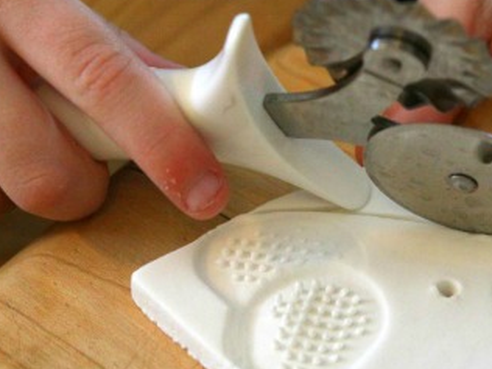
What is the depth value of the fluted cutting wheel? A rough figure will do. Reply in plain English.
Estimated at 309 millimeters.
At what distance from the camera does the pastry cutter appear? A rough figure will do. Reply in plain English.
Somewhere near 338 millimeters.
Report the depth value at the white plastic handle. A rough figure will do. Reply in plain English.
Roughly 351 millimeters from the viewpoint.
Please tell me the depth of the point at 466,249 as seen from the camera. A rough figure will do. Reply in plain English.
Around 360 millimeters.
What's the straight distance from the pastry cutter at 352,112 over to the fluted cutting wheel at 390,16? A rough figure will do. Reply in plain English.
About 35 millimeters, straight-line.
